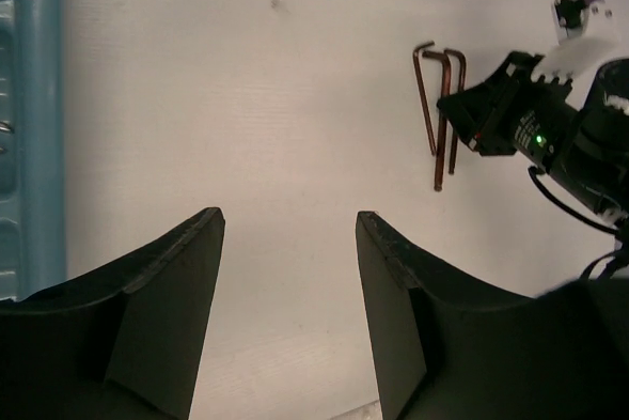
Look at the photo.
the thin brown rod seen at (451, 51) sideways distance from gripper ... Right: 0.169 meters.
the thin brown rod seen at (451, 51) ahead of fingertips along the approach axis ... 0.323 meters.
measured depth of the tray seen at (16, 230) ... 0.262 meters.
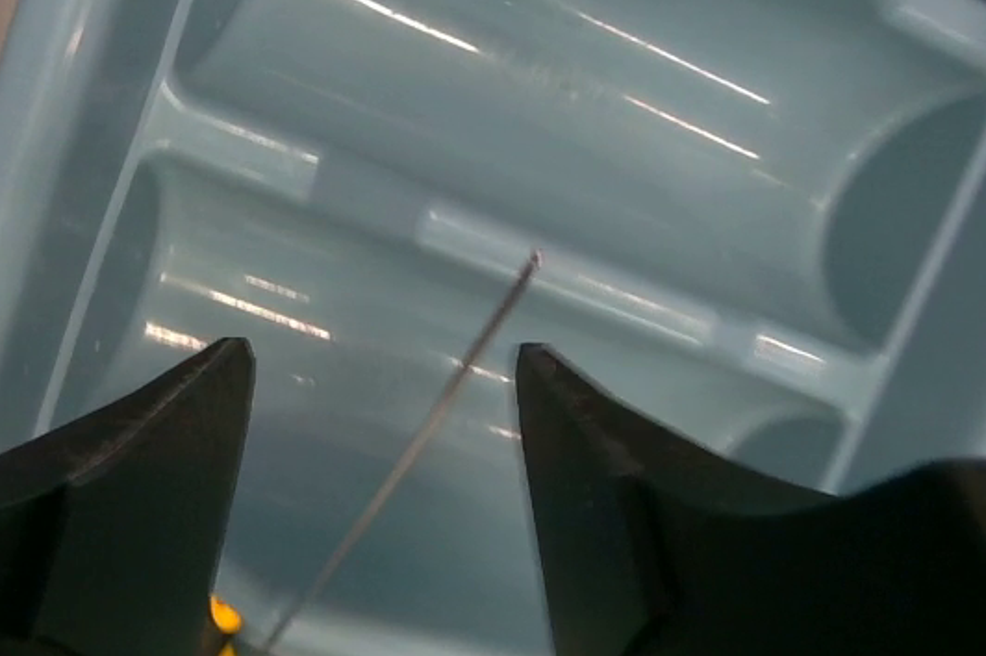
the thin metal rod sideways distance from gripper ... Right: 0.039 meters.
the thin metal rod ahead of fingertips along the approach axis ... 0.046 meters.
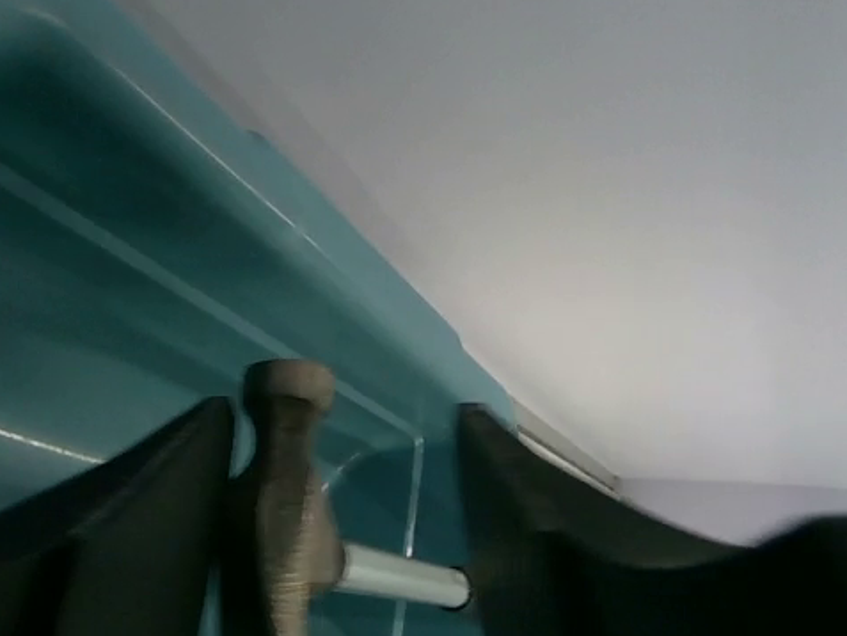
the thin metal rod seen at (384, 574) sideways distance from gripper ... Right: 0.009 meters.
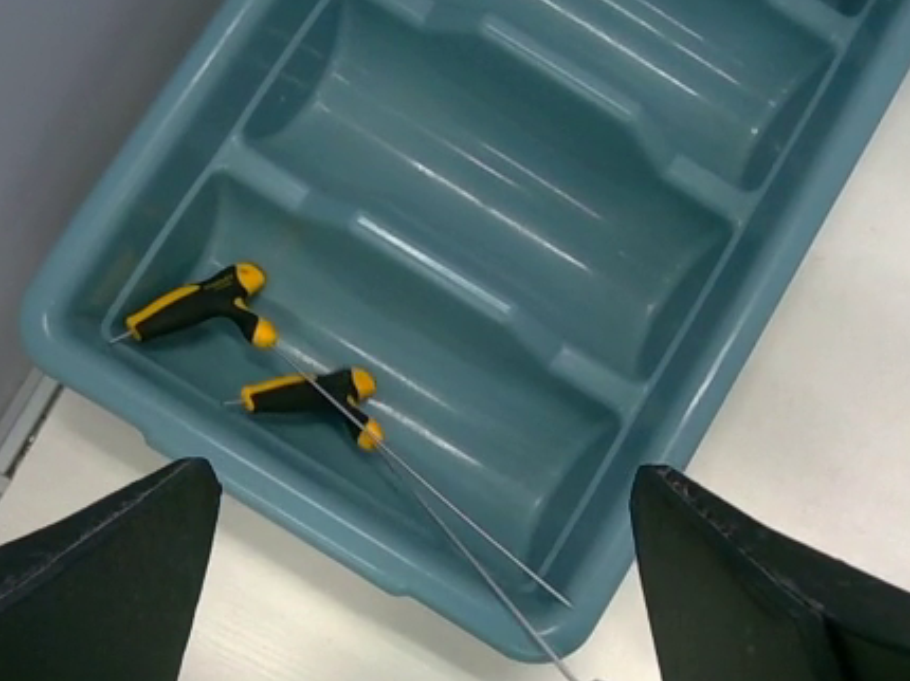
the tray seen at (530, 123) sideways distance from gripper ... Right: 0.046 meters.
